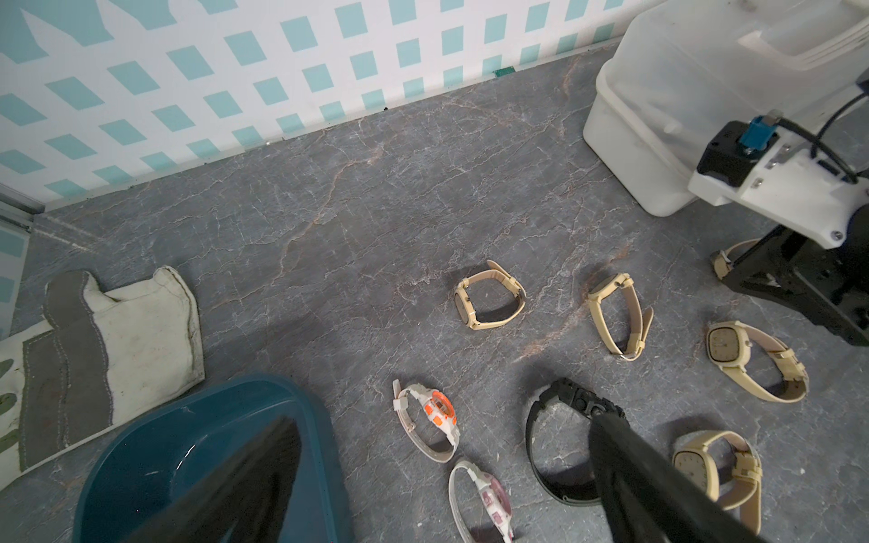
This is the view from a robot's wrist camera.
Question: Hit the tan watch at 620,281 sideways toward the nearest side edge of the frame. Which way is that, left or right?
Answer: Right.

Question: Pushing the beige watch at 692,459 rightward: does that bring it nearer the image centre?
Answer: No.

